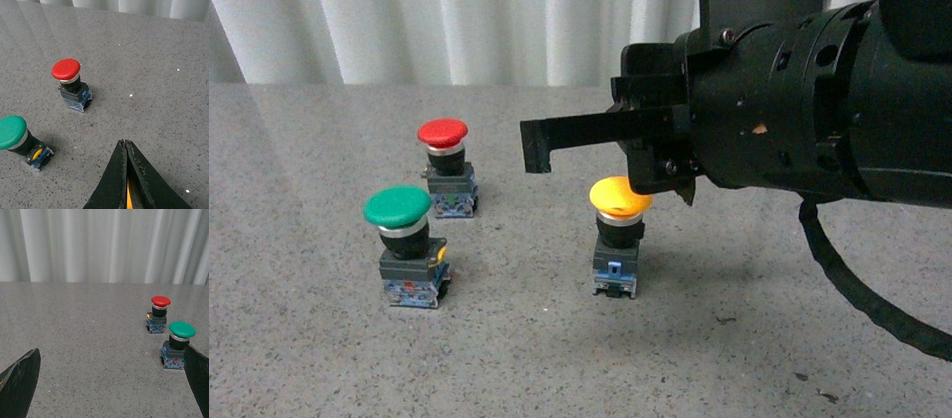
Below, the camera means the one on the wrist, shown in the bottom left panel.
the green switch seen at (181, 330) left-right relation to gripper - Right.
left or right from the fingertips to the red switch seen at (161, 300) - Right.
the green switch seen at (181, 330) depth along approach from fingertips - 13.9 cm.
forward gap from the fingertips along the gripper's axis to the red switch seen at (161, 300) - 24.2 cm.
